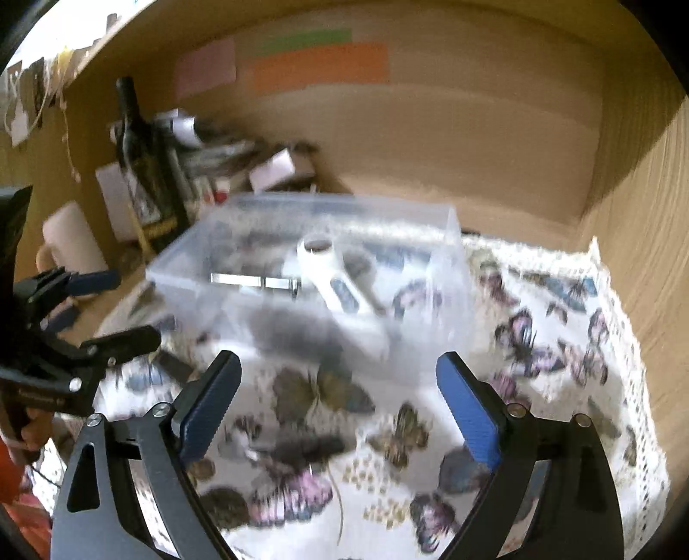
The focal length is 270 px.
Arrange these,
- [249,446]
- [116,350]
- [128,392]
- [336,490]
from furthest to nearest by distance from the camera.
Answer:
[128,392] → [249,446] → [336,490] → [116,350]

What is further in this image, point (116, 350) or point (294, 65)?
point (294, 65)

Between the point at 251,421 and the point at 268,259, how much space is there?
198 millimetres

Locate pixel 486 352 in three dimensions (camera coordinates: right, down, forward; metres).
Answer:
(0.127, 0.057, 0.197)

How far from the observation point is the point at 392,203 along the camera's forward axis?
25.5 cm

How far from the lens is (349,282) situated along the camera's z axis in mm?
241

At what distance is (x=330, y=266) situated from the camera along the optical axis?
248 mm

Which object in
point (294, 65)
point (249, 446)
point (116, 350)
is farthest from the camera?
point (294, 65)

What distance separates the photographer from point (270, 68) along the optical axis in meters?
0.29

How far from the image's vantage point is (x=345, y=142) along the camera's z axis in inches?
13.56

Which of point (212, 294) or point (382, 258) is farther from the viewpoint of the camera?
point (382, 258)

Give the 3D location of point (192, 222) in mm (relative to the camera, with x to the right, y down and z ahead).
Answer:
(-221, -95, 353)

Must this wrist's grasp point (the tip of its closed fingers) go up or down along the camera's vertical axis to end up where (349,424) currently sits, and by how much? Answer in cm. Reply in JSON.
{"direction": "down", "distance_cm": 5.9}

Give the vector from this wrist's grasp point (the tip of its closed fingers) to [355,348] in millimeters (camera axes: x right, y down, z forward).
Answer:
(10, 4, 39)

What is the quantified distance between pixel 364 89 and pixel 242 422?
39.5 centimetres

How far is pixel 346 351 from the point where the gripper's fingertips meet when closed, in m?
0.04

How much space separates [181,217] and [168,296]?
183 millimetres

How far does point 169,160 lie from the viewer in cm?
28.2

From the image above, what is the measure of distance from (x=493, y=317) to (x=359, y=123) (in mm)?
299

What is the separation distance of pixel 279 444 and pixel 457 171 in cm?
37.4

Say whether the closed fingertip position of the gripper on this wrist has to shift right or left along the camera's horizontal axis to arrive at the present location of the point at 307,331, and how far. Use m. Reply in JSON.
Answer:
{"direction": "left", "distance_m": 0.021}

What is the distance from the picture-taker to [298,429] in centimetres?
16.3

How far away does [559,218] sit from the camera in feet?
0.96

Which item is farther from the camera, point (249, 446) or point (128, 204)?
point (128, 204)

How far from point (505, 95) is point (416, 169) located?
17.4 cm

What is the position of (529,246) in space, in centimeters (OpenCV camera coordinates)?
(25.3, -5.1, 28.1)

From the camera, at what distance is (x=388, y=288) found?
0.27 m
